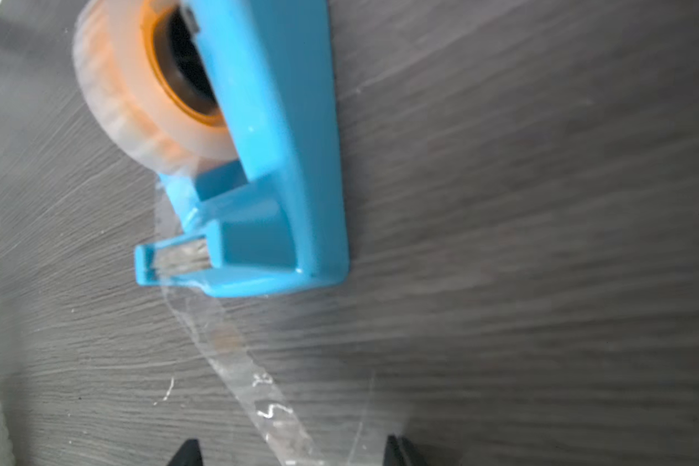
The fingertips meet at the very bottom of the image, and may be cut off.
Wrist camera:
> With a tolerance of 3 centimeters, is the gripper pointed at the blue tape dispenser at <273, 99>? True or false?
false
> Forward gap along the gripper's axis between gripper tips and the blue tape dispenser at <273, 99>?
Close to 3.5 centimeters.
